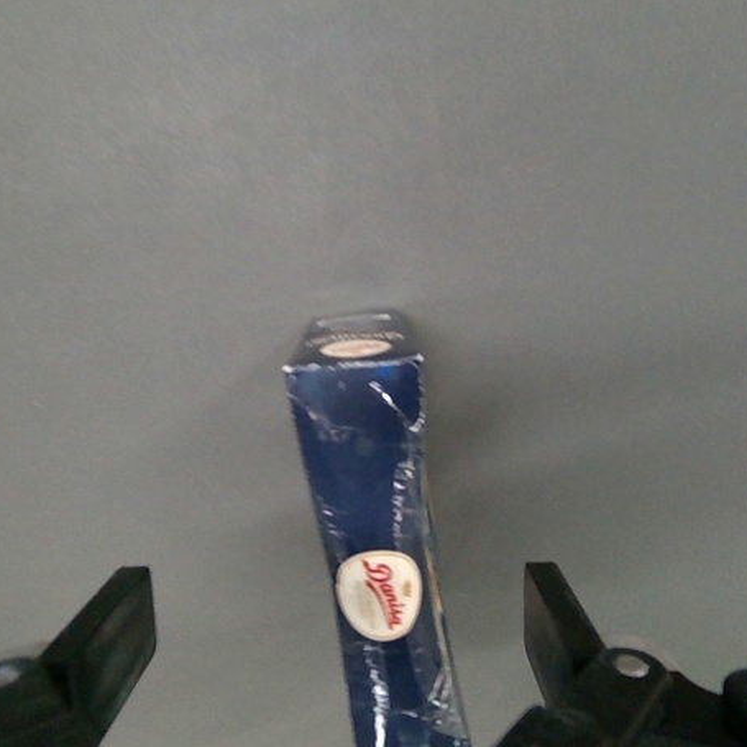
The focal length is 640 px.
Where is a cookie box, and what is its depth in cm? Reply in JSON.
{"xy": [373, 565], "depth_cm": 19.6}
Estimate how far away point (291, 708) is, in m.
0.35
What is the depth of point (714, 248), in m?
0.30
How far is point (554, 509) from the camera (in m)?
0.33
